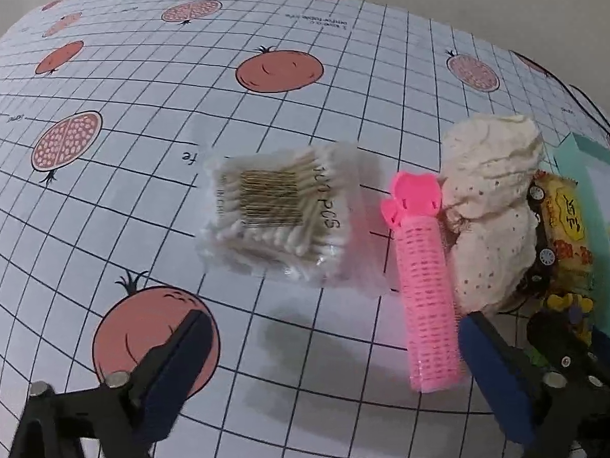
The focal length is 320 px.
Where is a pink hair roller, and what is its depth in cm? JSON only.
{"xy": [425, 279], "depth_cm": 13.5}
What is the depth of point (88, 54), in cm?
22.0
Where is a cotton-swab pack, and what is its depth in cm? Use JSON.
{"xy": [279, 213], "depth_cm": 13.3}
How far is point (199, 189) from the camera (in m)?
0.166
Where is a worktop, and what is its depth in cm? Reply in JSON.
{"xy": [284, 89], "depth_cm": 21.4}
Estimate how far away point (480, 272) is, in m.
0.128
